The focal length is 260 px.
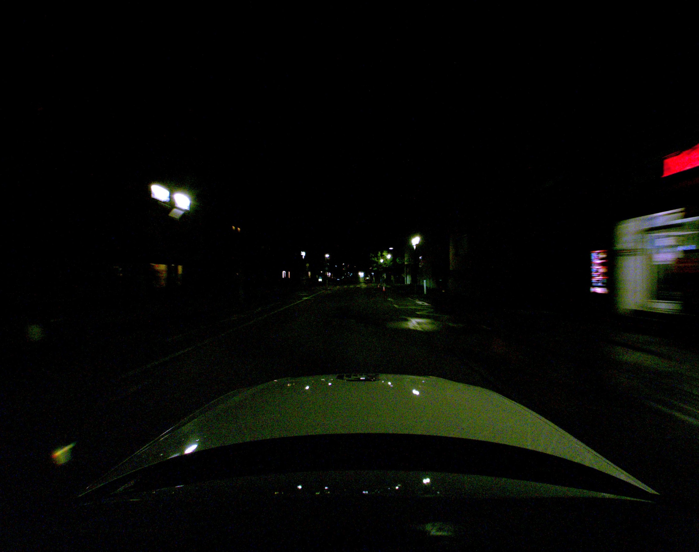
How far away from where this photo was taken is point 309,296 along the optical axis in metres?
21.1

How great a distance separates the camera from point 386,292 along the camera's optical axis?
23360 mm

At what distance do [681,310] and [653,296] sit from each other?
7.08 feet

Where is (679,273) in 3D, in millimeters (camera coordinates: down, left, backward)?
(-18, -7349, -5903)

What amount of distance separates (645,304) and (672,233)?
6.86ft

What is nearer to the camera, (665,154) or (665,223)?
(665,154)

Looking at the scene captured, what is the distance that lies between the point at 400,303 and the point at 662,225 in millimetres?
9800

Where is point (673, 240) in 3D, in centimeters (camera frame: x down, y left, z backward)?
(-97, -934, -766)

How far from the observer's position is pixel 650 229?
22.8 ft

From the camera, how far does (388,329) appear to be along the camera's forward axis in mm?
7438

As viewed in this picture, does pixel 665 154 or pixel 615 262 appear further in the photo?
pixel 615 262

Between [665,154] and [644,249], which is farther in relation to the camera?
[644,249]

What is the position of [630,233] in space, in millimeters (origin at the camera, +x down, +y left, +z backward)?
(-1108, -7638, -7224)

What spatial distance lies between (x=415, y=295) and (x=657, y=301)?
41.3ft

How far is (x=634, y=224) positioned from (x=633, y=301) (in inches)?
82.3

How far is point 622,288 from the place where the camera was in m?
7.21

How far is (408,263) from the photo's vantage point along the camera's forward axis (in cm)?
3620

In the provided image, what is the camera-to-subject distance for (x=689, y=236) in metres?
7.04

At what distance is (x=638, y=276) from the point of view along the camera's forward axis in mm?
7196

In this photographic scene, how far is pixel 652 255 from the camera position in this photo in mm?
7162

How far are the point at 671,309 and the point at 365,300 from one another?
12649mm
